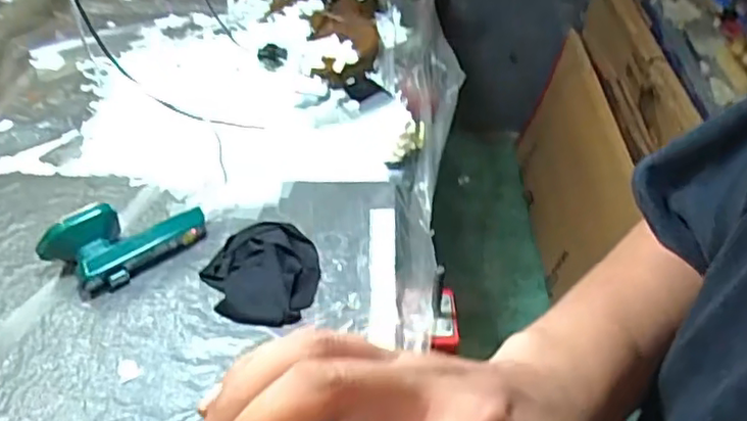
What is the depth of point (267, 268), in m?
0.75
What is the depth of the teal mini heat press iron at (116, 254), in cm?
77.5
